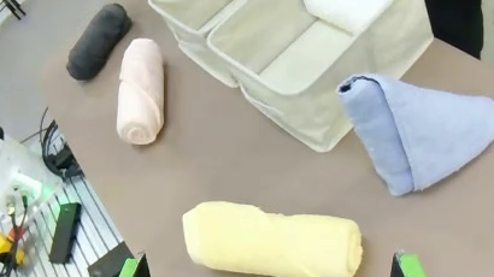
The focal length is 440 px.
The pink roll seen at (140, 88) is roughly 3.5in across.
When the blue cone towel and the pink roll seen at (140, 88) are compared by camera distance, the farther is the pink roll.
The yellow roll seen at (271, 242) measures 3.2in across.
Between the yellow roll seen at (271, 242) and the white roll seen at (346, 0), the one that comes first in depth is the yellow roll.
